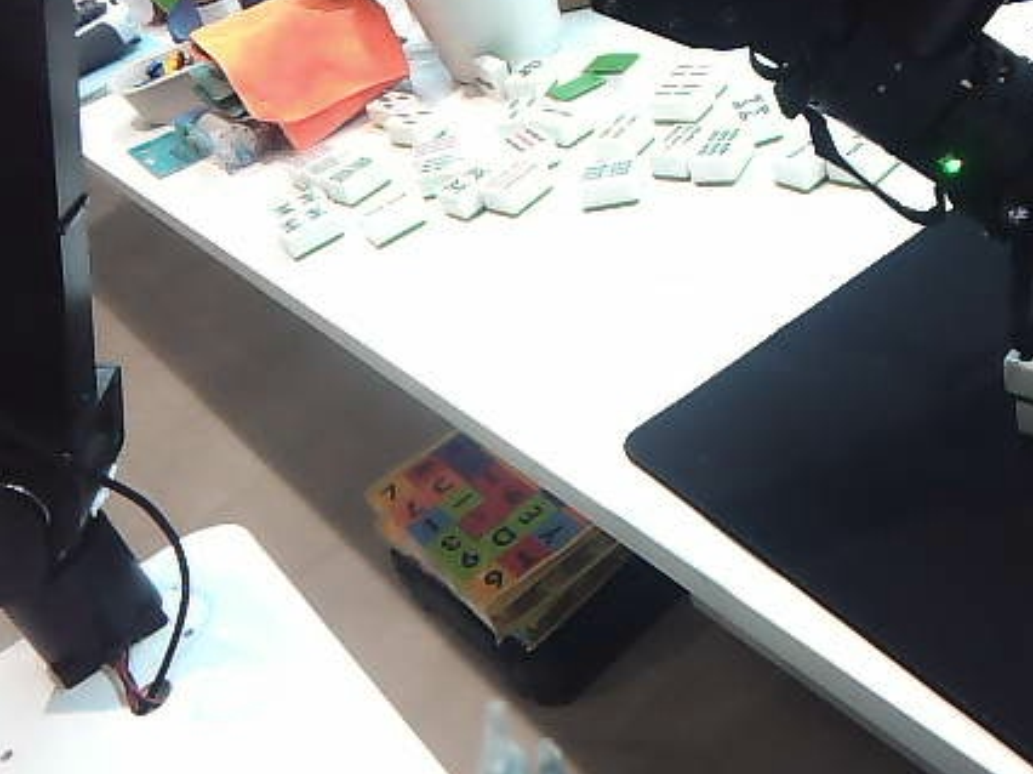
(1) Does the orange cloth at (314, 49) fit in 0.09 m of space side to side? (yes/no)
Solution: No
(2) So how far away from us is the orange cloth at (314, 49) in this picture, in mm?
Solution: Roughly 1014 mm from the viewpoint.
